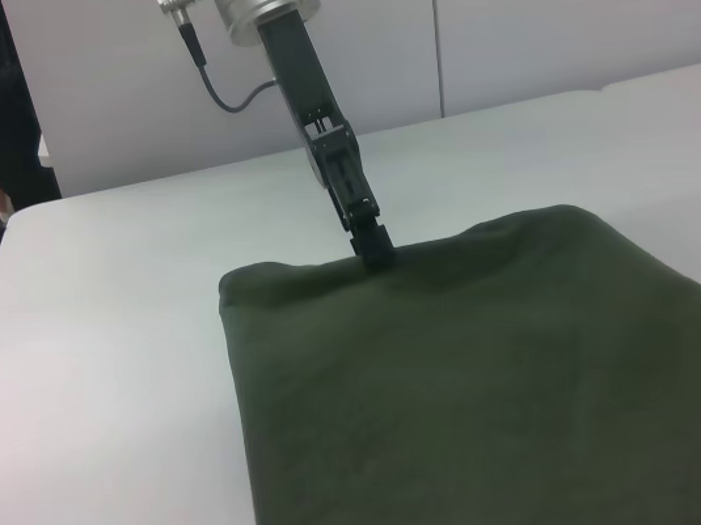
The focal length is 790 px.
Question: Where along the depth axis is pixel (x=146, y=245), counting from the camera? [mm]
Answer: approx. 616 mm

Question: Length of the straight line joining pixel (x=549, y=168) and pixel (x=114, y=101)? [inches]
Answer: approx. 16.5 in

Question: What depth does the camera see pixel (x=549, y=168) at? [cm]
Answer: approx. 64.7 cm

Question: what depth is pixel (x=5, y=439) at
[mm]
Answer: approx. 398 mm

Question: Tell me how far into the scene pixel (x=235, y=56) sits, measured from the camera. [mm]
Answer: approx. 786 mm

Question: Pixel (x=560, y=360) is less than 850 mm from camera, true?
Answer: yes

